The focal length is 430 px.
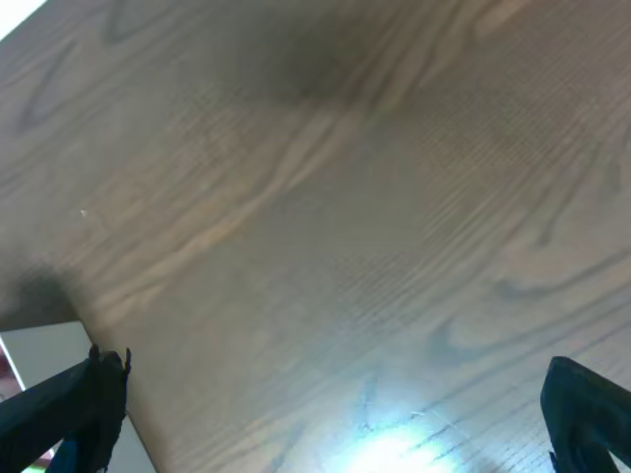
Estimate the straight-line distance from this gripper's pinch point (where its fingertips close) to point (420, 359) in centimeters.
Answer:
29.4

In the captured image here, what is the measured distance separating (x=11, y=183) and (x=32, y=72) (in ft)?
0.407

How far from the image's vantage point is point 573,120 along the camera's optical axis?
1.171 ft

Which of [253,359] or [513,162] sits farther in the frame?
[253,359]

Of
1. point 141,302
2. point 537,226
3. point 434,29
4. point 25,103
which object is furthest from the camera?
point 25,103

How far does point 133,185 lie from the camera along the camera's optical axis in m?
0.438

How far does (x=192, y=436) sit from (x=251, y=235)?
0.195 metres

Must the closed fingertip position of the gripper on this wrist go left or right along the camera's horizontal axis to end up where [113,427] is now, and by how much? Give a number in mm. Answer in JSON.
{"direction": "left", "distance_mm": 47}

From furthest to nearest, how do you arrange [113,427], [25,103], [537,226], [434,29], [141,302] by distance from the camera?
[25,103] > [141,302] > [434,29] > [537,226] > [113,427]

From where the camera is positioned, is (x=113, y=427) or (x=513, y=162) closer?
(x=113, y=427)

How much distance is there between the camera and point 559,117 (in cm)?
36.0

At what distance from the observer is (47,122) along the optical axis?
466 mm

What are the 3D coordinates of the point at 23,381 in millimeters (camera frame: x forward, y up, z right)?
(338, -113, -227)

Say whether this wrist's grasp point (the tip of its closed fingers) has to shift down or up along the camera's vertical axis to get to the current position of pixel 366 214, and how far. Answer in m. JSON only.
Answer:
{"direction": "up", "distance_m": 0.054}

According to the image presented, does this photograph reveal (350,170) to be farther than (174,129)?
No

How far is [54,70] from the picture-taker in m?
0.470

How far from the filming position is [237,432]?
1.288 ft

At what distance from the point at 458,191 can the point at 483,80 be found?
0.339ft

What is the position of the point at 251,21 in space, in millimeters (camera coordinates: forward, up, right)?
(428, 216, -63)

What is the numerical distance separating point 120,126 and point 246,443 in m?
0.338

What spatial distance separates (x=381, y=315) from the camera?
1.232ft

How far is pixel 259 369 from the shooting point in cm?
39.4

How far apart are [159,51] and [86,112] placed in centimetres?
10.2

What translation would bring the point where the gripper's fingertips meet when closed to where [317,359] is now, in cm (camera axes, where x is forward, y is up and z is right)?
(28.9, -7.6, -0.1)

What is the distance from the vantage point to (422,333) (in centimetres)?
36.7

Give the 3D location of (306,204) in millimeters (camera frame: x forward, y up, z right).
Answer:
(399, 30, -7)

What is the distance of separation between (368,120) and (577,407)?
344 mm
